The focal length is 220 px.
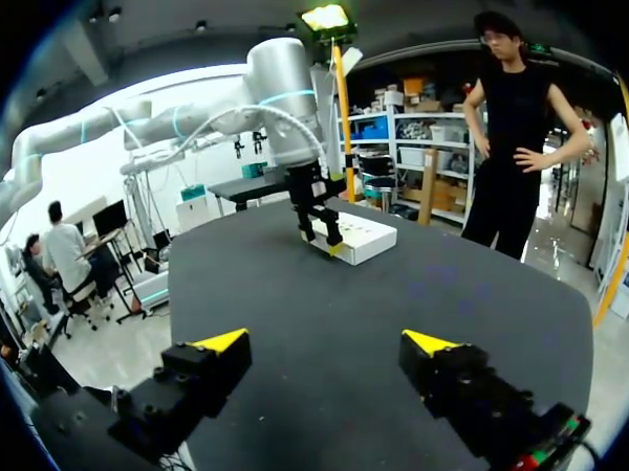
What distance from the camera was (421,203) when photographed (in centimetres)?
237.1

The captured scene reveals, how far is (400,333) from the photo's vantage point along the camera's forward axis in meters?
0.269

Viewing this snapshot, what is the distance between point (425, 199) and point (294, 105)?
2.435 m

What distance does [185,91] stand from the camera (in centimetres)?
232.9

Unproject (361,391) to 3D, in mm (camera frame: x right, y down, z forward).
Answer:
(51, 175, 196)

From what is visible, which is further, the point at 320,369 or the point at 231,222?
the point at 231,222

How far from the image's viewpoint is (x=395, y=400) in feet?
0.579

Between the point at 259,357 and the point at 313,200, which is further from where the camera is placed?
the point at 313,200

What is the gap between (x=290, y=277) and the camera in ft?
1.419

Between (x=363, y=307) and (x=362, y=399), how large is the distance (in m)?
0.160

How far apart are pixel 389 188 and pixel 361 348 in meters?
1.653

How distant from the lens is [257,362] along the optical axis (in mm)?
248

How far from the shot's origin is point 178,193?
2.762 meters

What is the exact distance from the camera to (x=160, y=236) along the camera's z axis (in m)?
1.772

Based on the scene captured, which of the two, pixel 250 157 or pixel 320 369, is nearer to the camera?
pixel 320 369

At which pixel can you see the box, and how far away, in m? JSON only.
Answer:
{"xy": [362, 236], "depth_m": 0.479}

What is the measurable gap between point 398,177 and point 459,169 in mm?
949

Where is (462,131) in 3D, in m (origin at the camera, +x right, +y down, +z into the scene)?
(1.764, -1.299, 1.989)
